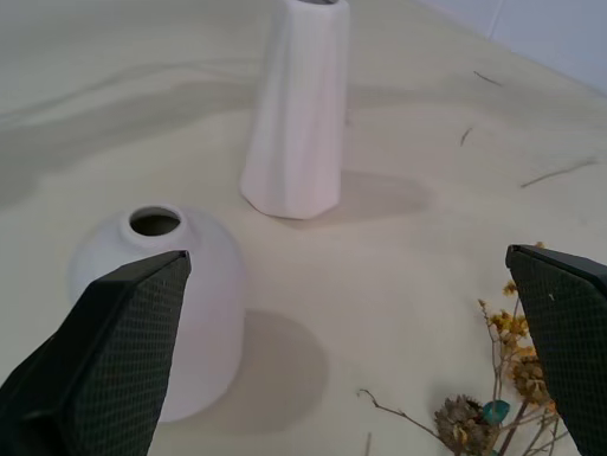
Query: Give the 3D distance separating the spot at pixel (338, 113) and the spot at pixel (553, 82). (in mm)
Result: Around 470 mm
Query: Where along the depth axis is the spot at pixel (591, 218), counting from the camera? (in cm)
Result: Around 39.2 cm
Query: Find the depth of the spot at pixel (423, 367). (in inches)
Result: Around 10.3 in
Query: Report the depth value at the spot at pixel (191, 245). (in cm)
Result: Around 18.1 cm
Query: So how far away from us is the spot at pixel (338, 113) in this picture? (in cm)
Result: Around 30.2 cm
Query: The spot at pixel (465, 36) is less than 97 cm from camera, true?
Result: Yes
